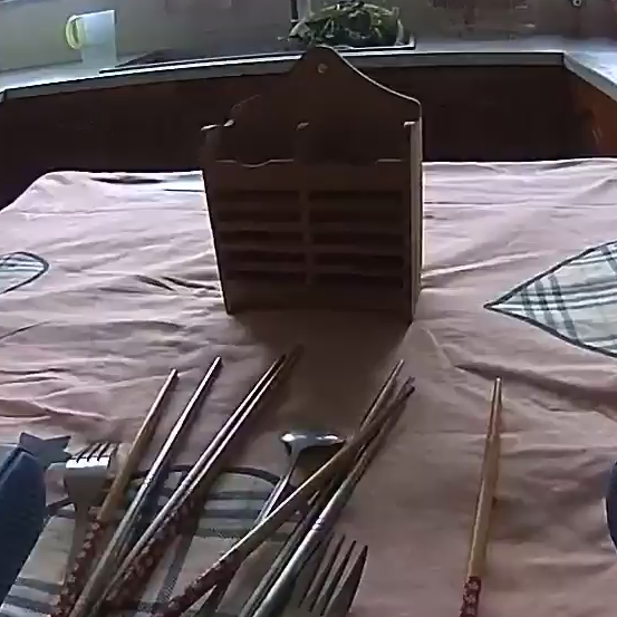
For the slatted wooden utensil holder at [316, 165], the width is 150 mm.
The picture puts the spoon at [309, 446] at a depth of 350 mm.
